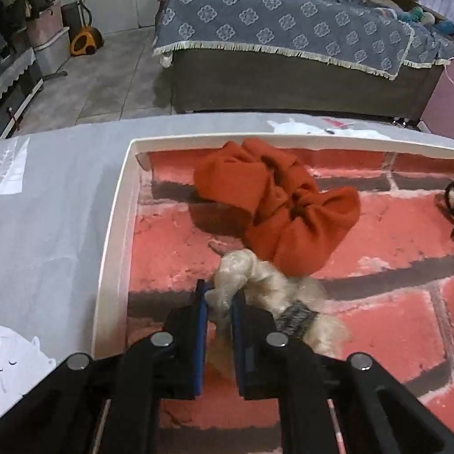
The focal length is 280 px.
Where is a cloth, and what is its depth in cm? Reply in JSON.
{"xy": [295, 226], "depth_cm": 13.9}
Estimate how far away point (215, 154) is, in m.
0.159
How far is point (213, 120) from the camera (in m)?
0.241
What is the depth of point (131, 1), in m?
2.247
